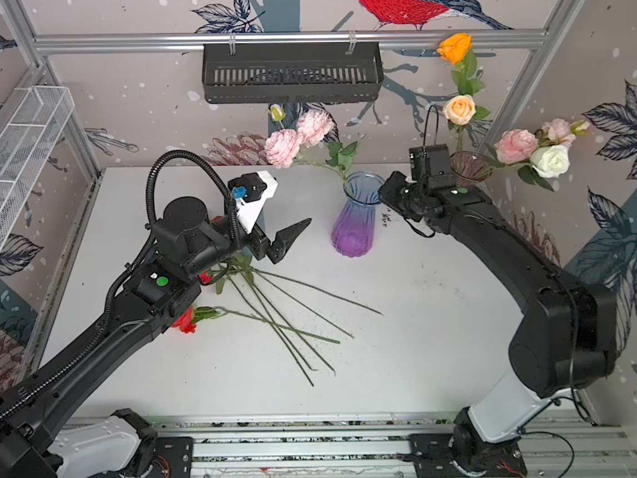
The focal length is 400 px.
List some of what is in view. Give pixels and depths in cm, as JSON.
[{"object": "blue purple glass vase", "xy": [353, 232], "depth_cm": 109.5}, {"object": "pink carnation stem", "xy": [517, 145], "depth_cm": 82.9}, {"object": "white wire mesh basket", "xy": [31, 122], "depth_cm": 91.9}, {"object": "black hanging wire basket", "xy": [258, 76], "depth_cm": 109.7}]
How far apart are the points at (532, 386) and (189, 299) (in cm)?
44.3
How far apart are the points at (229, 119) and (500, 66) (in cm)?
73.2
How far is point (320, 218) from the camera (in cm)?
111.1
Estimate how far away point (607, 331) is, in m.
0.470
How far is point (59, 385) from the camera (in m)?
0.430
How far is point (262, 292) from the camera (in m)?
0.963
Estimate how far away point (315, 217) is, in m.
1.115
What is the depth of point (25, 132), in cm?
89.7
